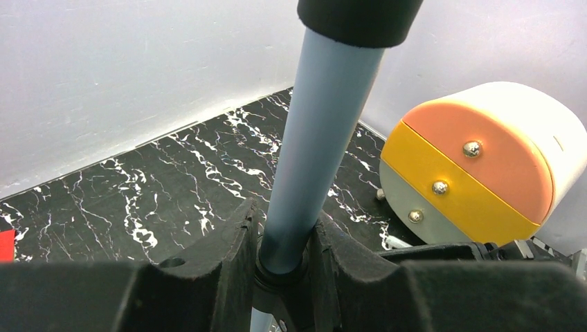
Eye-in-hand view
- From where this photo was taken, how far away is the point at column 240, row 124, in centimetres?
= 65.4
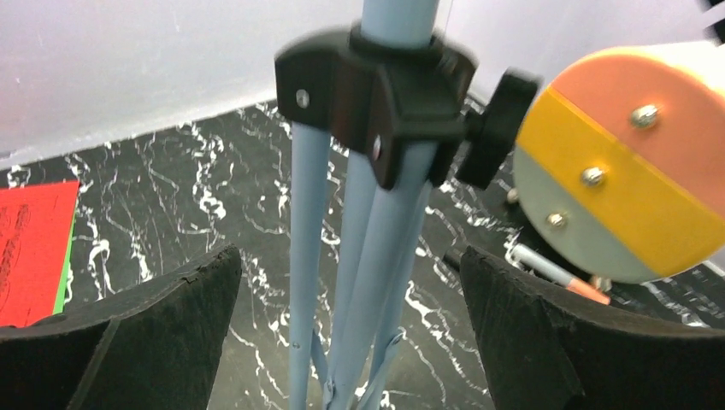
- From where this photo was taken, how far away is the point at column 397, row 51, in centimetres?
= 9.3
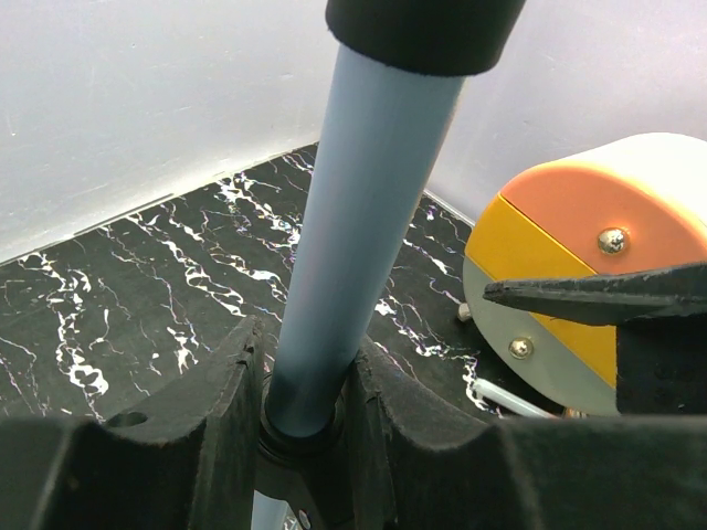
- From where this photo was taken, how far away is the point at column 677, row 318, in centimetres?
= 18.7
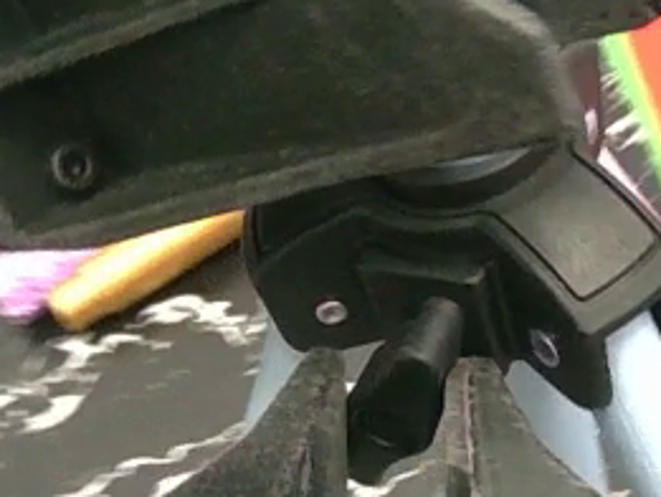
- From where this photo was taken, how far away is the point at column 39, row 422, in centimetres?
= 54.0
